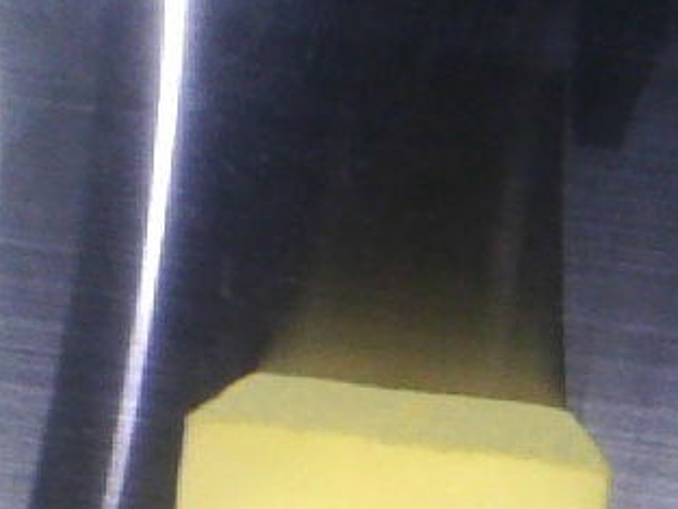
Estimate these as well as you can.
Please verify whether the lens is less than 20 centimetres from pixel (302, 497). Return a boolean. true
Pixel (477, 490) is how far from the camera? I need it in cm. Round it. about 13 centimetres
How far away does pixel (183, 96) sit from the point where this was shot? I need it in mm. about 198 millimetres
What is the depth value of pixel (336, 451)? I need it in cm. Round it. about 13 centimetres
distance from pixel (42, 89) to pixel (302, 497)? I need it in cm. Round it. about 10 centimetres
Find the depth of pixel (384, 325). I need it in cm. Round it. about 20 centimetres
